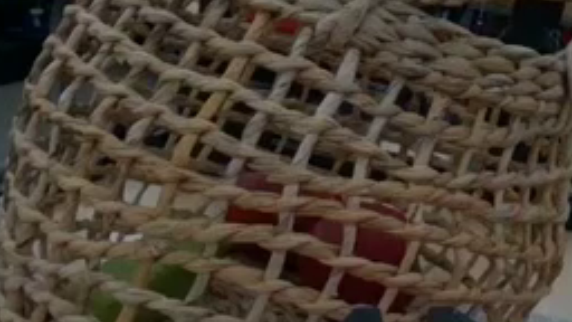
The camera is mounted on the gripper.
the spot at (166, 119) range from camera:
268 mm
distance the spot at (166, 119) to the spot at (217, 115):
19 mm
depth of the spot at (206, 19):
273 mm
